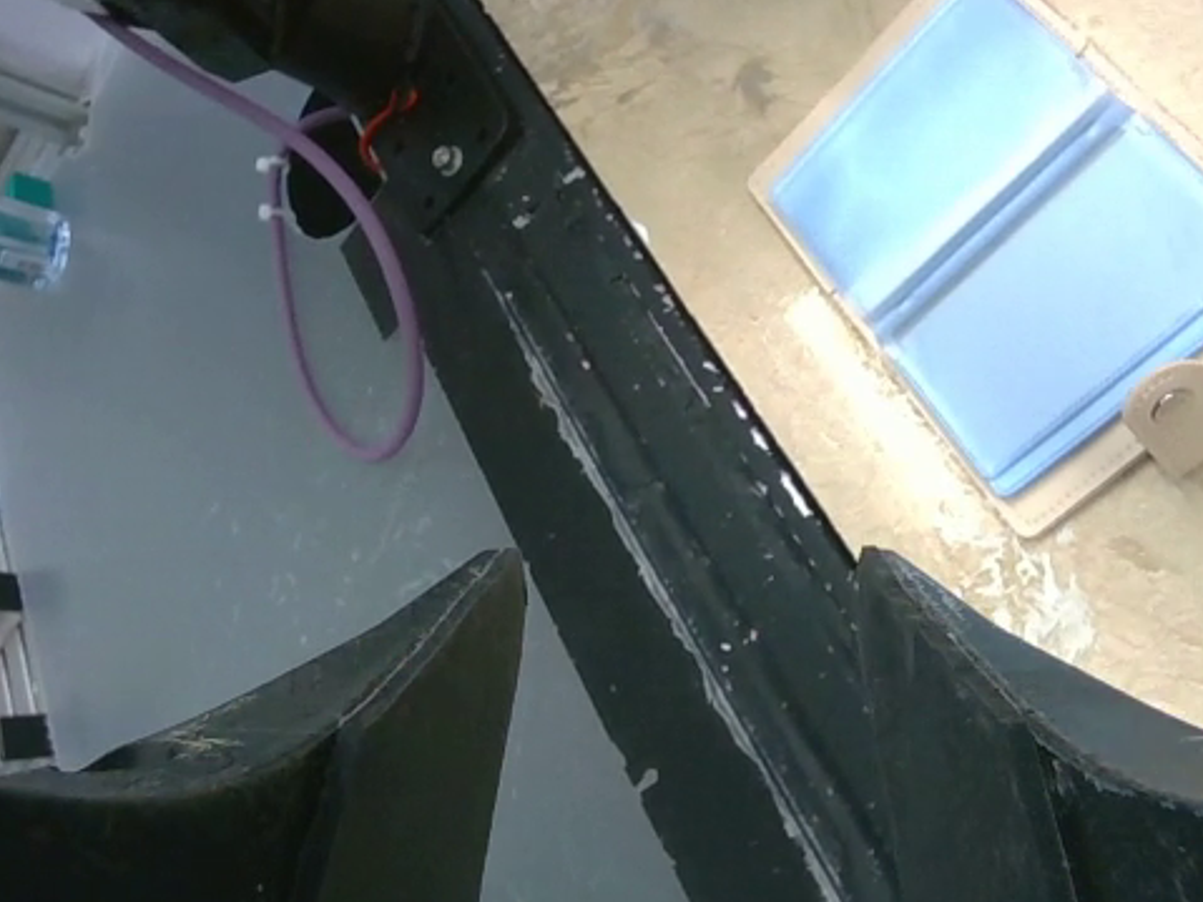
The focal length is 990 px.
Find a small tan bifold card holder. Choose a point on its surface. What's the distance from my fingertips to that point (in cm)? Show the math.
Where the fingertips would meet: pixel (683, 571), depth ≈ 14.9 cm
Small tan bifold card holder: pixel (1043, 255), depth ≈ 28.2 cm
Ahead = object depth − fingertip depth = 28.2 − 14.9 = 13.3 cm
Right of the fingertips ≈ 10.2 cm
Down from the fingertips ≈ -7.4 cm
Distance = √(ahead² + right² + down²) = √(13.3² + 10.2² + (-7.4)²) = 18.3 cm
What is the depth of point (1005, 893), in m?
0.078
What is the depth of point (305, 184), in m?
0.507
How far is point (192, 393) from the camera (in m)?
0.550
